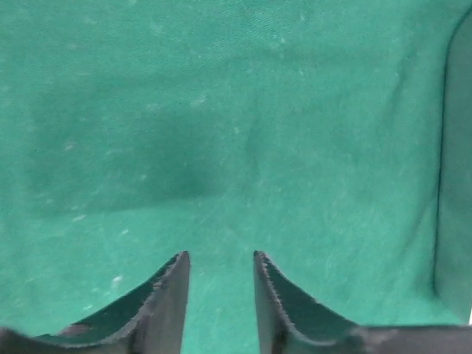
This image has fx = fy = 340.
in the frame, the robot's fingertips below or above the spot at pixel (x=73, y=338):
Above
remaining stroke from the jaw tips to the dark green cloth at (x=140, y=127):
4.6 cm
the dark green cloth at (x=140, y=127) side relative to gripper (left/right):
Left
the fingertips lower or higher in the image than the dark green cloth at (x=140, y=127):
Lower
